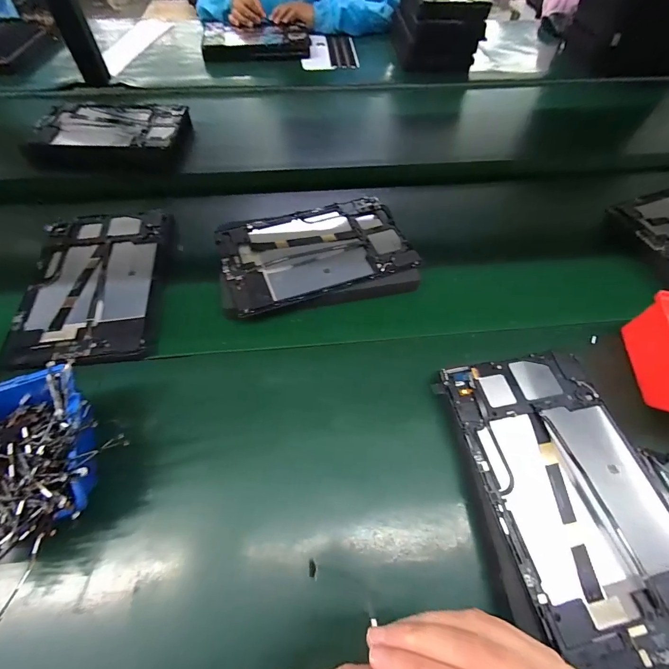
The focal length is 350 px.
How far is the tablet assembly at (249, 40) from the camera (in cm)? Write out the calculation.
Opposite edges: (201, 42), (310, 42)
Actual span ≈ 26.1 cm
Span in the image = 310 − 201 = 109 px
Depth = focal length × actual span / span in the image = 350 × 26.1 / 109 = 83.8 cm
